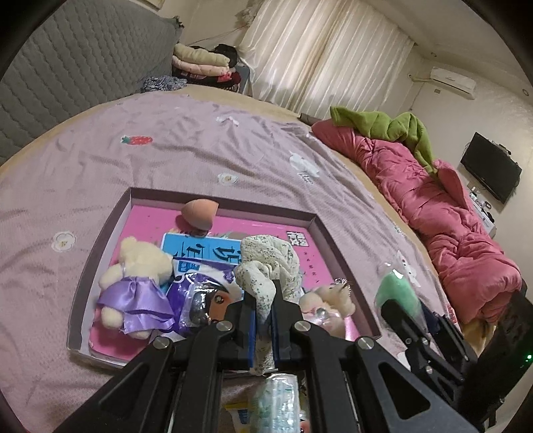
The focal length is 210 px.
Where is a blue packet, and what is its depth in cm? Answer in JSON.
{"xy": [197, 250], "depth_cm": 23.6}
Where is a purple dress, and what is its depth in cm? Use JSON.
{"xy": [137, 286], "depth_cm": 12.7}
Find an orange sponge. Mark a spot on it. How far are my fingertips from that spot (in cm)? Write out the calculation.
Where the fingertips would meet: pixel (264, 286), depth ≈ 13.1 cm
Orange sponge: pixel (199, 213), depth ≈ 24.4 cm
Forward = object depth - fingertip depth = 24.4 - 13.1 = 11.3 cm
Right of the fingertips ≈ -8.0 cm
Down from the fingertips ≈ -5.9 cm
Total distance = √(forward² + right² + down²) = √(11.3² + (-8.0)² + (-5.9)²) = 15.0 cm
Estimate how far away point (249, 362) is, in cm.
6.4
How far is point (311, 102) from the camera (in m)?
2.294
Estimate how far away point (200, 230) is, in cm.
26.2
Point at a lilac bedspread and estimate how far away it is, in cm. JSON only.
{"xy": [167, 150], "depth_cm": 36.9}
